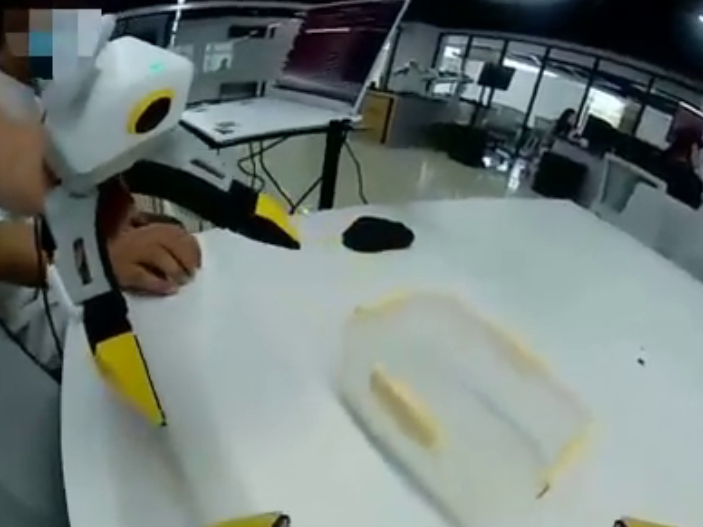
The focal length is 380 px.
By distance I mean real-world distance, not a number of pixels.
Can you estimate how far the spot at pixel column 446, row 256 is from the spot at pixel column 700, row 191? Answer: Roughly 78.6 inches.
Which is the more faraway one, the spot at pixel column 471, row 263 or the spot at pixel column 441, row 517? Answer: The spot at pixel column 471, row 263.
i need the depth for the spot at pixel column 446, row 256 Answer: Roughly 21.1 inches.
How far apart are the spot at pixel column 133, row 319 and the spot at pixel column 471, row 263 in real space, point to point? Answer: Roughly 17.5 inches.
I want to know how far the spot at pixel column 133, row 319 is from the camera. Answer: Roughly 14.2 inches.
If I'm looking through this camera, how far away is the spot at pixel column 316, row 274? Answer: Roughly 18.1 inches.
